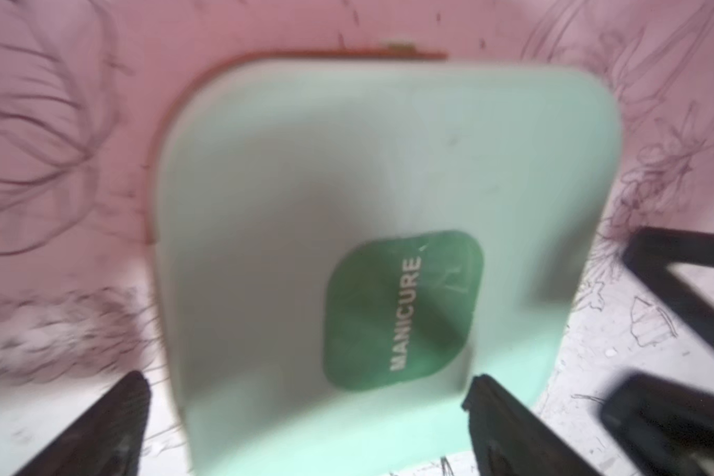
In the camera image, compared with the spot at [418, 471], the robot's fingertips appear higher.
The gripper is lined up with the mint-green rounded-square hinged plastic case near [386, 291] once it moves 1.7 cm right and 3.3 cm up.
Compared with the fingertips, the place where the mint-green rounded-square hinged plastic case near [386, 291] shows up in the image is higher.
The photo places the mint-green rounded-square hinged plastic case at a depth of 8.1 cm.
